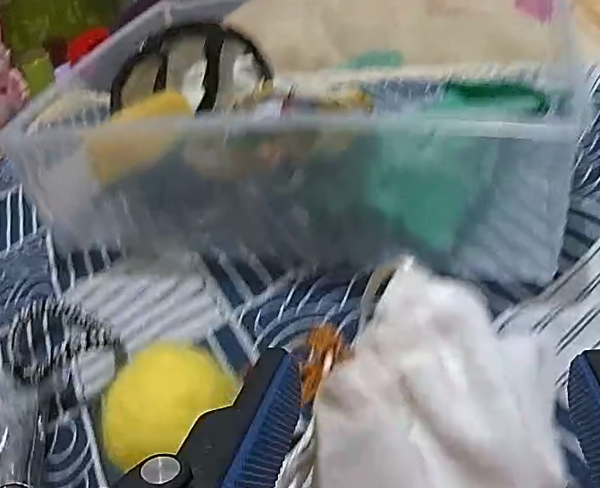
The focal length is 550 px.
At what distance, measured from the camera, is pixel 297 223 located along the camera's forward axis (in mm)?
215

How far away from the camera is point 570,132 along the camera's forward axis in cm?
14.6

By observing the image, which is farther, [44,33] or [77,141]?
[44,33]

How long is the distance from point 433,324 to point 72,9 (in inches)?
68.39

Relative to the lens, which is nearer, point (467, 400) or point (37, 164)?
point (467, 400)

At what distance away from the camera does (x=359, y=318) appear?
202 millimetres

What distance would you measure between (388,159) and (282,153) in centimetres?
3.7

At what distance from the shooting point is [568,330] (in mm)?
173

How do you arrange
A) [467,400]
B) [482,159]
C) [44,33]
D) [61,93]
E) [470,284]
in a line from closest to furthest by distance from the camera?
[467,400] < [482,159] < [470,284] < [61,93] < [44,33]

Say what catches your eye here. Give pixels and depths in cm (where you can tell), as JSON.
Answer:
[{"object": "white drawstring pouch", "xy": [437, 441], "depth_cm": 11.5}, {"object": "clear plastic bin", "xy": [303, 180]}, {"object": "yellow ball", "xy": [164, 404], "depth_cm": 15.2}]

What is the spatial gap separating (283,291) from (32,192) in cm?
14.1

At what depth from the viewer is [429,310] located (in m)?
0.13

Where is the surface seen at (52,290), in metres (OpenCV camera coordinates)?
(-0.130, 0.024, 0.268)

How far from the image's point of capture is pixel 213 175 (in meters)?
0.21

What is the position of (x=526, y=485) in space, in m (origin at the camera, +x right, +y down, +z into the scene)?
(0.046, 0.052, 0.103)

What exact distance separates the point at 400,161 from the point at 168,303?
0.12m

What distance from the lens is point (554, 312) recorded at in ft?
0.59

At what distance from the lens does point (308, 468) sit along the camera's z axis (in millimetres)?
163
